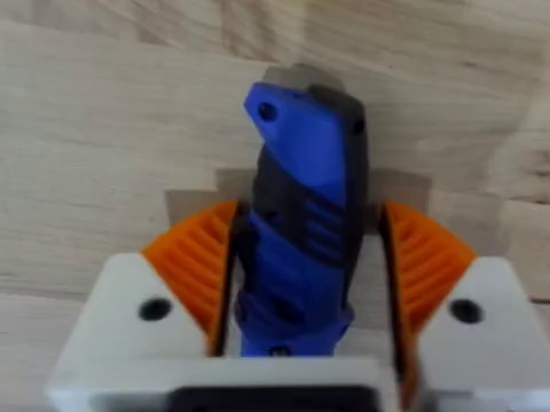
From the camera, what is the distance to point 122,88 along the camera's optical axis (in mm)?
179

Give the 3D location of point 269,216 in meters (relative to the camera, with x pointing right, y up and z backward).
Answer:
(-0.002, -0.005, -0.184)

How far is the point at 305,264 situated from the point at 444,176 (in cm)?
8.2

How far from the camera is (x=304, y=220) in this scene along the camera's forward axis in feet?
0.545

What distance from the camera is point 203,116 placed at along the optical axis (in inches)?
7.25

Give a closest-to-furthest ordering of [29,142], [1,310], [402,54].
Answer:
[402,54], [29,142], [1,310]

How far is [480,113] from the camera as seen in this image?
0.592 feet

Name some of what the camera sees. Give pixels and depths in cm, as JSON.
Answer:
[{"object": "screwdriver", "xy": [299, 218], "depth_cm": 16.6}]

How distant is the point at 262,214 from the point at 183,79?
0.219 feet

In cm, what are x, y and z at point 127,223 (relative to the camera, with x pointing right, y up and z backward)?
(-7.2, -0.9, -21.0)

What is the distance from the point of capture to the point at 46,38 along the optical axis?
171 mm

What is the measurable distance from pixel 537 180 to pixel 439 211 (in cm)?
4.8

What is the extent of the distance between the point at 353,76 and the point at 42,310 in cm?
20.5

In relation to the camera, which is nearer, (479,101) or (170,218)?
(479,101)

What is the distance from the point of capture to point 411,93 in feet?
0.581

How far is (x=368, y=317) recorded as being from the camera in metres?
0.236

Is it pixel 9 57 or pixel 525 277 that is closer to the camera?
pixel 9 57

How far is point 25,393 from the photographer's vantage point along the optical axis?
26.7 cm
